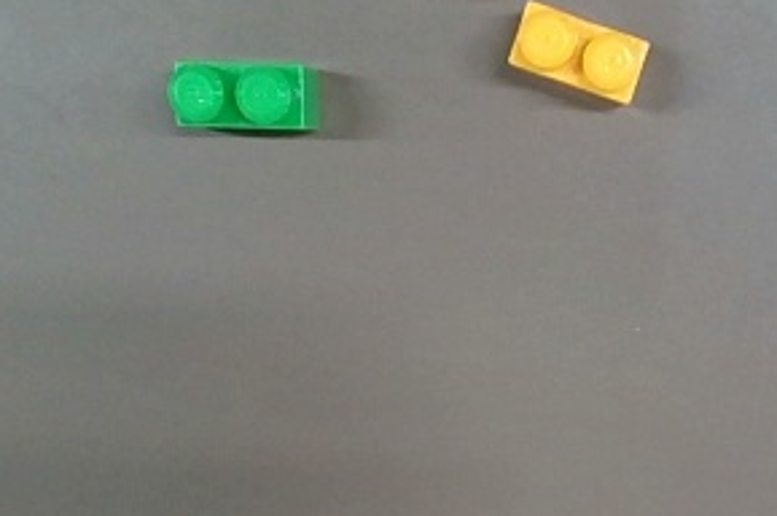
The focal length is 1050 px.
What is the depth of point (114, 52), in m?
0.533
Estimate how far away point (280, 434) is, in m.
0.574
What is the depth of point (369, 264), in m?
0.556
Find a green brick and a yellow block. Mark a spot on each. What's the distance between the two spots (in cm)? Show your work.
Green brick: pixel (213, 95), depth ≈ 48.8 cm
Yellow block: pixel (571, 49), depth ≈ 49.1 cm
Gap in the image plane ≈ 16.9 cm
Depth gap = 49.1 - 48.8 = 0.3 cm
Distance = √(gap in the image plane² + depth gap²) = √(16.9² + 0.3²) = 16.9 cm
